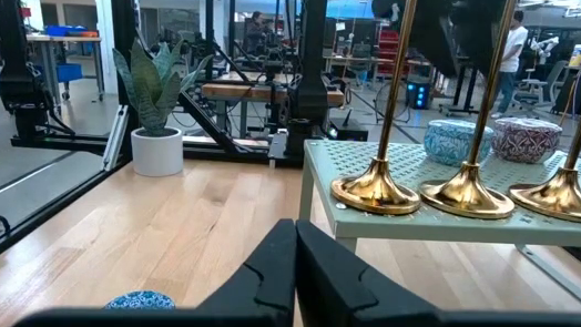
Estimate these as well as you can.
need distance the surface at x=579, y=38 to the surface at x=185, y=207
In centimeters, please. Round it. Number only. 534
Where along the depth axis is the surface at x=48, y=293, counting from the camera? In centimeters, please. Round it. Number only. 34
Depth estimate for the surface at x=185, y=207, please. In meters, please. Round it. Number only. 0.54
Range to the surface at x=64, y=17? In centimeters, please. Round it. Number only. 423
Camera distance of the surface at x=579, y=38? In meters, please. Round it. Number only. 4.36
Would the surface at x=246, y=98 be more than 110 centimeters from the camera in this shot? yep
